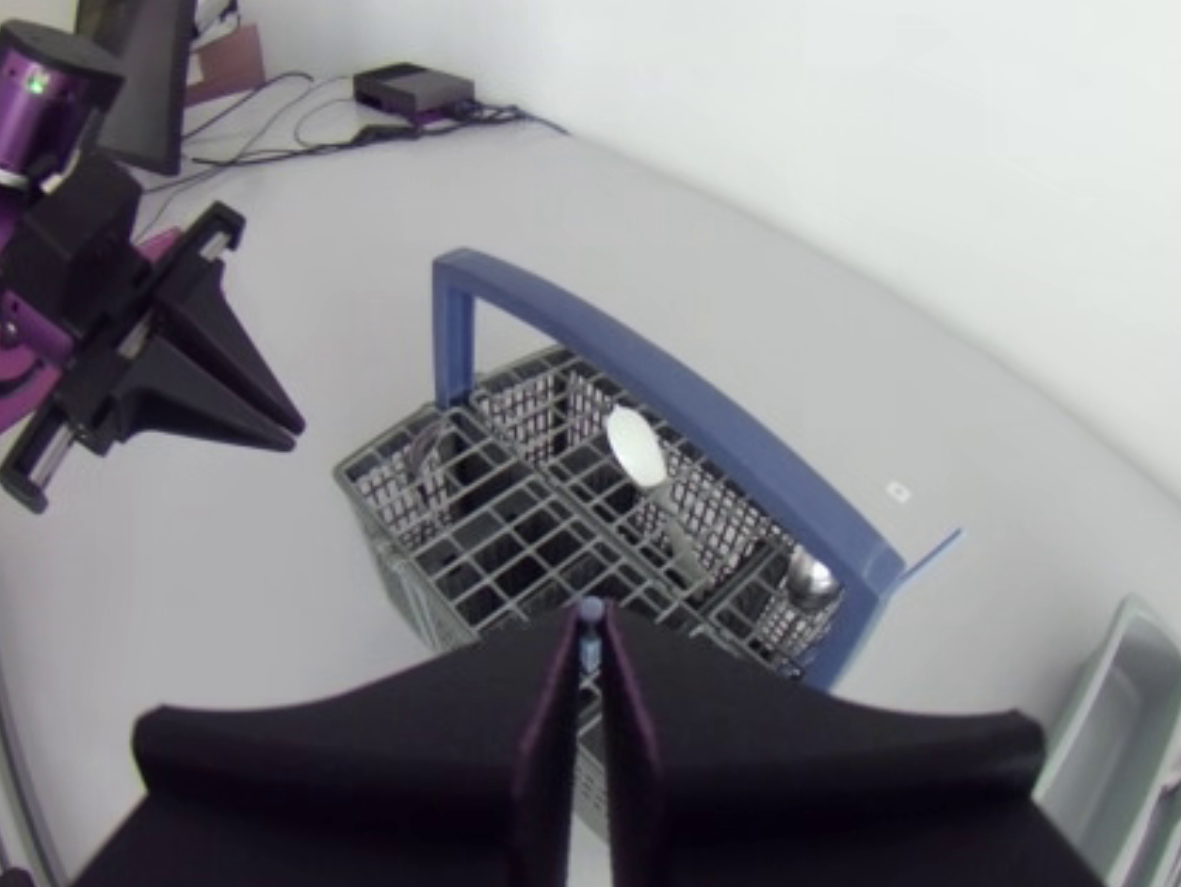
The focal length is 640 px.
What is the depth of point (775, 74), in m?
0.620
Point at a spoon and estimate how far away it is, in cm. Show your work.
Position in the image: (634, 442)
Edges: (616, 407), (703, 581)
Apparent span = √((703 − 616)² + (581 − 407)²) = 195 px
Physical span ≈ 8.4 cm
Distance from the camera = focal length × physical span / apparent span = 640 × 8.4 / 195 = 27.6 cm
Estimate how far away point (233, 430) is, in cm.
22.7
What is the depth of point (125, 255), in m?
0.197
